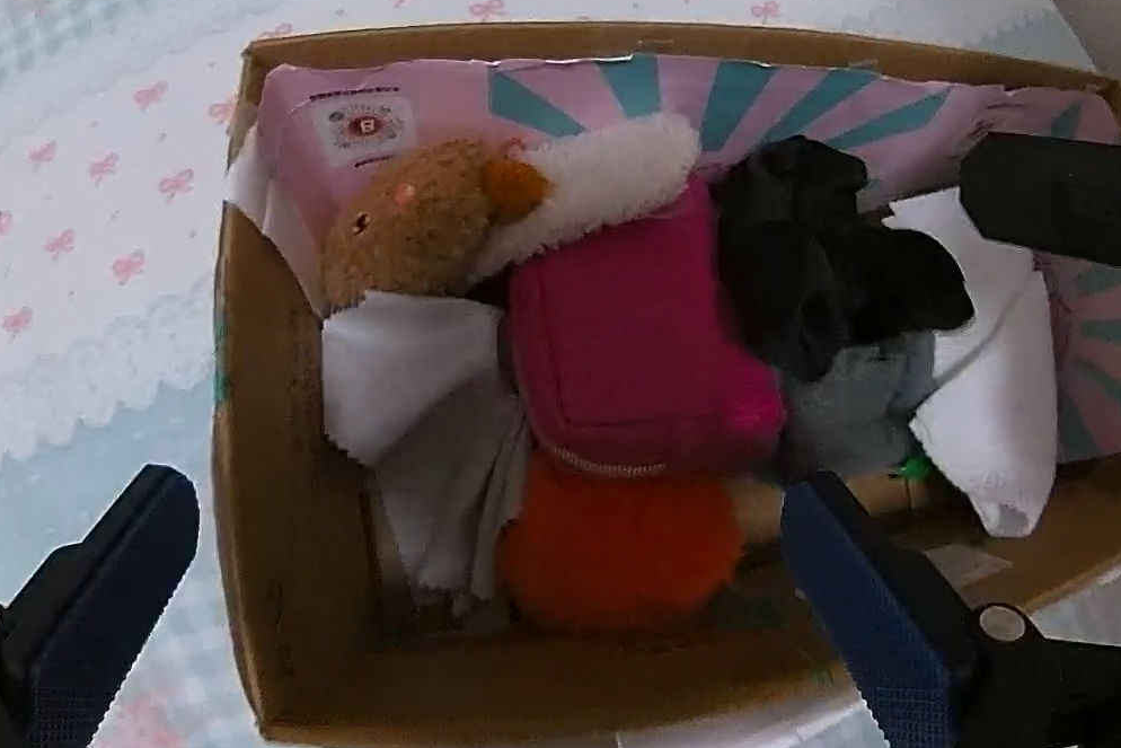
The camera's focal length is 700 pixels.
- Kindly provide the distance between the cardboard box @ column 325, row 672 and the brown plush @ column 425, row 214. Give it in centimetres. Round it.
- Around 12 centimetres.
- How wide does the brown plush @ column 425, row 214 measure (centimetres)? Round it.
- It's about 4 centimetres across.
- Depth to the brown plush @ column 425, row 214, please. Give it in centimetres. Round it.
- Looks like 18 centimetres.
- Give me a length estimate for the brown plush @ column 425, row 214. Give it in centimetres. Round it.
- Best guess, 6 centimetres.
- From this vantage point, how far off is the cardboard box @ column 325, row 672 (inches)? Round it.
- It's roughly 6 inches from the lens.
